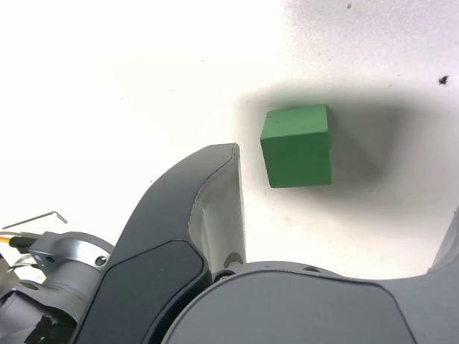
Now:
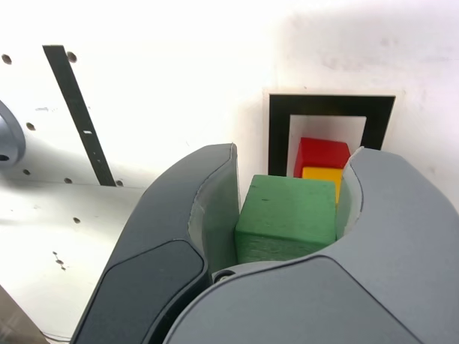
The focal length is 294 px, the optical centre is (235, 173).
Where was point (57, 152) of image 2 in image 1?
hidden
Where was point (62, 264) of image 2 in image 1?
hidden
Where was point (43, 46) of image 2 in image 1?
hidden
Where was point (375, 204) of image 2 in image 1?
moved
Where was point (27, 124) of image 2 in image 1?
hidden
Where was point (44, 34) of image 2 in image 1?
hidden
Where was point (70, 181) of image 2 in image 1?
hidden
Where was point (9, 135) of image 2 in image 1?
hidden
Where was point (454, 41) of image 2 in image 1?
out of view
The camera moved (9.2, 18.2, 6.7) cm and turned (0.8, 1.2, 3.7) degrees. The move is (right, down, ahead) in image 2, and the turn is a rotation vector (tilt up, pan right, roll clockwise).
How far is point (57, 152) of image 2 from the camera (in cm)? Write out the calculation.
In image 1: hidden, so can't triangulate
Estimated depth ≈ 31.2 cm
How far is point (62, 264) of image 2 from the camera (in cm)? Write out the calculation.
In image 1: hidden, so can't triangulate
Estimated depth ≈ 44.6 cm
